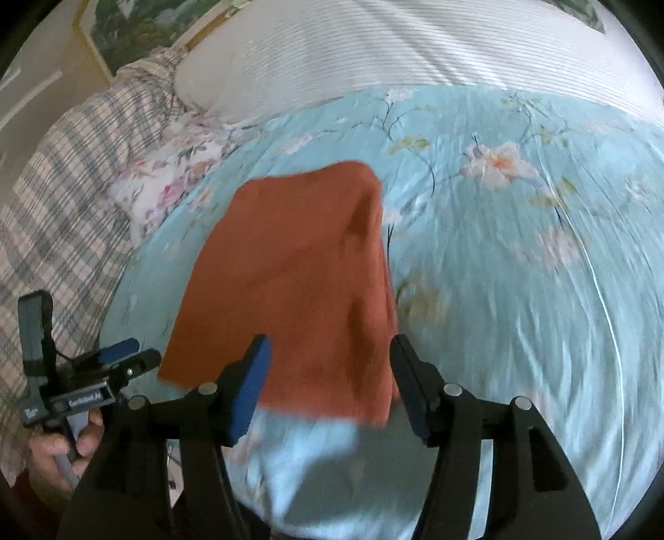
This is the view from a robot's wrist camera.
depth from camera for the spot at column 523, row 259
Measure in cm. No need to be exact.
17 cm.
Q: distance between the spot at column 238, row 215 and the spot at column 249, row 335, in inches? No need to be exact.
7 in.
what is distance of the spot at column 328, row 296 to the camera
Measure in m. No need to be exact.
0.20 m.
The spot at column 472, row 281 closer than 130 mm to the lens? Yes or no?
No.
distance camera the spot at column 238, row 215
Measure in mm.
322 mm.
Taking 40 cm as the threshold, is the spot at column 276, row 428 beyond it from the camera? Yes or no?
No.
